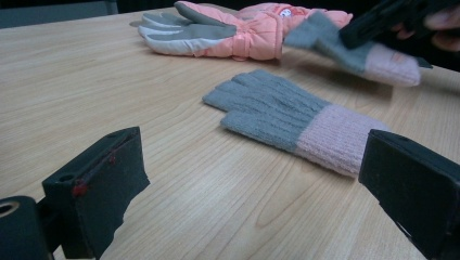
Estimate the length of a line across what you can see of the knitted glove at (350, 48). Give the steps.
Real size ≈ 14.4 cm
Opposite edges: (298, 26), (419, 78)
Apparent size = sqrt((419 - 298)^2 + (78 - 26)^2) = 132 px
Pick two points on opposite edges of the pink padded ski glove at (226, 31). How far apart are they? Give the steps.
Real size ≈ 20.2 cm
Opposite edges: (140, 25), (282, 35)
Apparent size = sqrt((282 - 140)^2 + (35 - 25)^2) = 142 px
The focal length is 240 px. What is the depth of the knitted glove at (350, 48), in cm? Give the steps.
Distance from the camera = focal length * real size / apparent size = 240 * 14.4 / 132 = 26.2 cm
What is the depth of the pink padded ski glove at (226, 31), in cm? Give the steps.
Distance from the camera = focal length * real size / apparent size = 240 * 20.2 / 142 = 34.1 cm
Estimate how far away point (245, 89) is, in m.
0.243
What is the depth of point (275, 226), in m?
0.138
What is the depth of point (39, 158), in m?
0.163
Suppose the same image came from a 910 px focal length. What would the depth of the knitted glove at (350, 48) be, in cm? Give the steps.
Distance from the camera = focal length * real size / apparent size = 910 * 14.4 / 132 = 99.3 cm
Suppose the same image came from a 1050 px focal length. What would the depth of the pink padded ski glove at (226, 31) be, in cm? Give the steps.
Distance from the camera = focal length * real size / apparent size = 1050 * 20.2 / 142 = 149.4 cm
